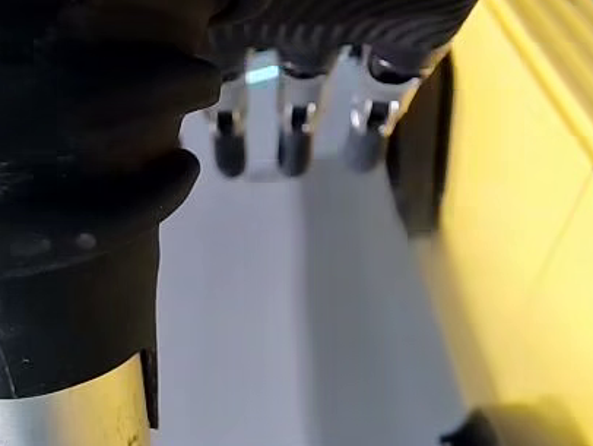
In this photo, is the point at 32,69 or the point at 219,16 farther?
the point at 219,16

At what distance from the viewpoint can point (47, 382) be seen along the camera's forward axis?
65 millimetres

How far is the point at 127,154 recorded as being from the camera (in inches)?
2.20

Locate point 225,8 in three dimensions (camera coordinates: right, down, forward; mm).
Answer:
(-11, -32, 65)

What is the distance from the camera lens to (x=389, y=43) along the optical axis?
10.9cm

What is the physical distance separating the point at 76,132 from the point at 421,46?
9.0 centimetres

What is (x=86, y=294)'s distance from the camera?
0.061 metres

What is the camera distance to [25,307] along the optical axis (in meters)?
0.058

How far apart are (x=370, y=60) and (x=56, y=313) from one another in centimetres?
11.0

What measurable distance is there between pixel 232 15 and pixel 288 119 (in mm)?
106

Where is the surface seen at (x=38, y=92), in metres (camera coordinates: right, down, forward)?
(-0.028, -0.014, 0.044)

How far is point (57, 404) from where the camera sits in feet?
0.219

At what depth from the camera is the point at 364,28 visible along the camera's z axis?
0.100m

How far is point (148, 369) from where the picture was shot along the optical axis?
0.078 m

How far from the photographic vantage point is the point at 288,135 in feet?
0.589

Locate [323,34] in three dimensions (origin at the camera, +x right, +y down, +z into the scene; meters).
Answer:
(0.006, -0.041, 0.098)

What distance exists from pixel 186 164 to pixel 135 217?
0.049 ft

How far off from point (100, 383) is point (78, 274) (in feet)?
0.072
